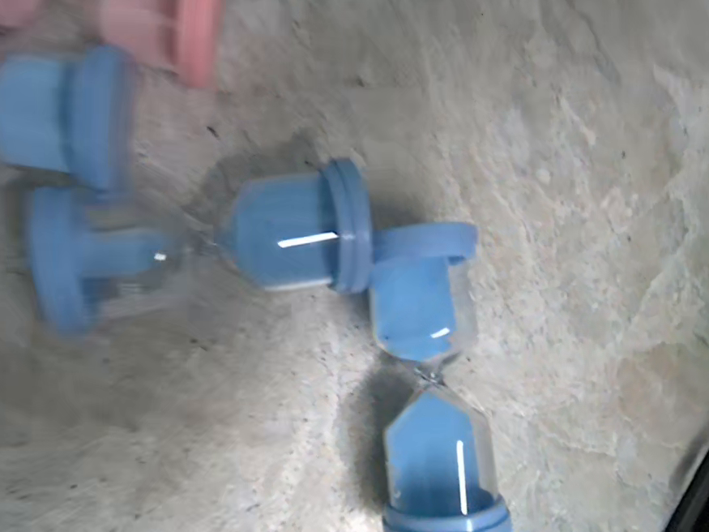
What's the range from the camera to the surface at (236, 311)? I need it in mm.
Close to 203 millimetres.
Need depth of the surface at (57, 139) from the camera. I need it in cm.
The surface at (57, 139) sits about 17 centimetres away.
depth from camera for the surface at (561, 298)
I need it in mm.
The camera is 240 millimetres from the surface at (561, 298).
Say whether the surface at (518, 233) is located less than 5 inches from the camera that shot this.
no
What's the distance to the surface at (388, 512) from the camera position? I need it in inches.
Roughly 7 inches from the viewpoint.
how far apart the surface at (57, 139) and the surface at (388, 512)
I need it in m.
Best guess: 0.16 metres.
